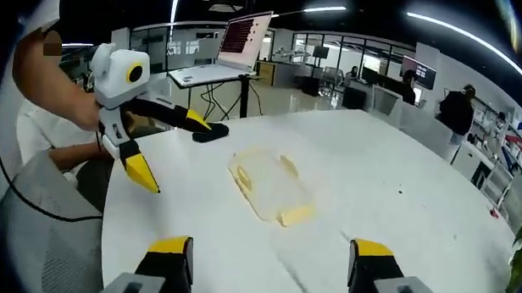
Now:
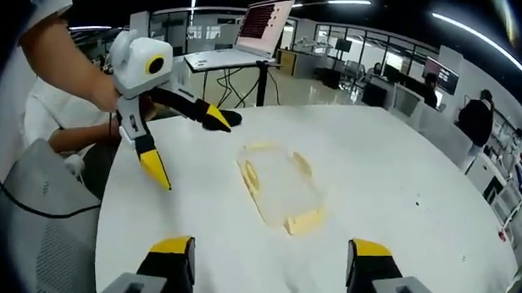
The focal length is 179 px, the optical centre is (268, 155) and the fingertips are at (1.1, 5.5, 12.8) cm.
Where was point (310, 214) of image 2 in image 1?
[301, 208]
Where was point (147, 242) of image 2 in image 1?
[146, 245]
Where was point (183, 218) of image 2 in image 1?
[181, 221]
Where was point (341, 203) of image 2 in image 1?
[328, 198]
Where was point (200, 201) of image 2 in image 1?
[196, 205]
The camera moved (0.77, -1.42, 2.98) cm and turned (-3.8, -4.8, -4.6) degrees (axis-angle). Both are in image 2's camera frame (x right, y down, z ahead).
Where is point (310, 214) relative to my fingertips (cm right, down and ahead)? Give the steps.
In image 1: (301, 208)
Lens distortion: small
Corrected for the turn = (301, 208) rotated by (3.8, 4.8, 4.6) degrees = (312, 199)
Disparity in y = 199 - 214 = -15 px
Pixels from centre = 199 - 155 = 44 px
Depth = (focal length × move down - pixels from centre × move ahead) / disparity = (179 × (-1.42) - 44 × 2.98) / (-15) = (-254.18 - 131.12) / (-15) = -385.3 / (-15) = 25.7 cm
Right of the camera ≈ 6.4 cm
Down from the camera ≈ 9.0 cm
From the fingertips = (right, down, depth) - fingertips = (6.4, 9.0, 25.7) - (1.1, 5.5, 12.8) = (5.3, 3.5, 12.9) cm
Between the fingers? no
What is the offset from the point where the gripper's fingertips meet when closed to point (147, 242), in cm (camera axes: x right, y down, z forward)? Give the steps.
In image 1: (146, 245)
Lens distortion: too large to triangulate
Depth by eye ≈ 17.5 cm
Right of the camera ≈ -16.0 cm
Down from the camera ≈ 11.5 cm
From the fingertips = (right, down, depth) - fingertips = (-16.0, 11.5, 17.5) - (1.1, 5.5, 12.8) = (-17.1, 6.0, 4.7) cm
Between the fingers? no
